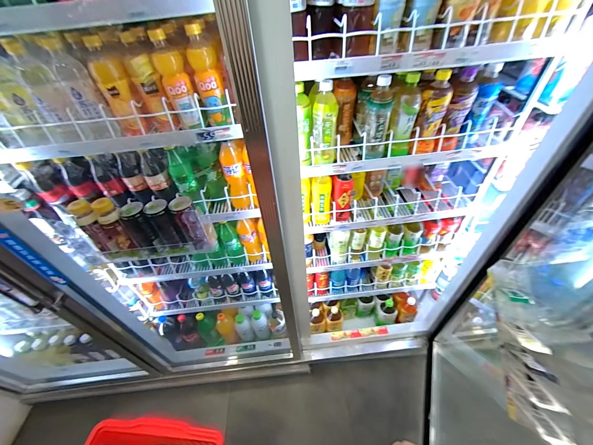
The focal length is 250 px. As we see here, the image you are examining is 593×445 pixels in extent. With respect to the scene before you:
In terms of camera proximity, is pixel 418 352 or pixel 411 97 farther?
pixel 418 352

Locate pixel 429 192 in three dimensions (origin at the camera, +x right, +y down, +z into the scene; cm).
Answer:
(52.2, -11.9, 98.5)

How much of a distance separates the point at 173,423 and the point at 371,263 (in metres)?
0.844

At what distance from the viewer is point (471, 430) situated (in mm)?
1262

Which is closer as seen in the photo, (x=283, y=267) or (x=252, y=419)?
(x=283, y=267)

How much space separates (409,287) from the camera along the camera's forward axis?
1.274 m

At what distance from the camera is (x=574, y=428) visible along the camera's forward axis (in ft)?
1.351

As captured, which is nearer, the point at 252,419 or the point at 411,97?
the point at 411,97

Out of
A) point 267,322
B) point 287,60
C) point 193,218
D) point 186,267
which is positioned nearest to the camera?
point 287,60

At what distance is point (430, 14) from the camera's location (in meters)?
0.525

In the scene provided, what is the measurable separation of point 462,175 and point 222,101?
989mm

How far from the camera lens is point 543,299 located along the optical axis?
1.230 meters

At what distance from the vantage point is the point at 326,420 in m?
1.242

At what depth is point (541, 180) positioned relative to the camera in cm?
63.3

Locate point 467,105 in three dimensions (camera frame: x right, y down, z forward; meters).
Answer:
(0.446, -0.305, 0.652)

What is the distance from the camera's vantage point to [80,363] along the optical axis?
1.297 metres

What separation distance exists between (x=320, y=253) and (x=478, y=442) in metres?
1.235

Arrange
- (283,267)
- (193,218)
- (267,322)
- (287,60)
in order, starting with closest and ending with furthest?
(287,60), (193,218), (283,267), (267,322)

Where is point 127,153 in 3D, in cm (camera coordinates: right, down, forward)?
(-46.9, -19.1, 69.7)

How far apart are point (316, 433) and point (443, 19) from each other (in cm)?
162.7

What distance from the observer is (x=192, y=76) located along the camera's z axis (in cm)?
58.0

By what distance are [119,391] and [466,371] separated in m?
1.822

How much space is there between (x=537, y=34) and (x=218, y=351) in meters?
1.632
